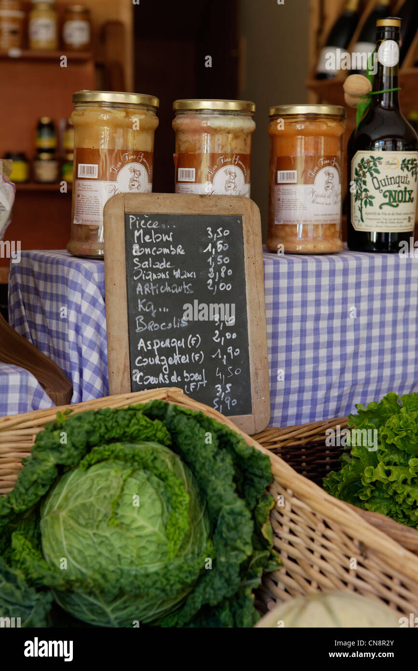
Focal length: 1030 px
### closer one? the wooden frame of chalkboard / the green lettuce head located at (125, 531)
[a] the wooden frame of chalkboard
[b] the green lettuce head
b

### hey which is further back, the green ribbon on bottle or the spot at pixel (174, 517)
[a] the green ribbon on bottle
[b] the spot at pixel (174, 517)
a

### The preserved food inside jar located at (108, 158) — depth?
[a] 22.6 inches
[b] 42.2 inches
b

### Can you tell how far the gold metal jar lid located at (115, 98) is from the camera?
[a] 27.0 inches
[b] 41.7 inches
b

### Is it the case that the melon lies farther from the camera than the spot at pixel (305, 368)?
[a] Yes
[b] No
b

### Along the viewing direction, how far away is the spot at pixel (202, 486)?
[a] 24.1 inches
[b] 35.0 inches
b

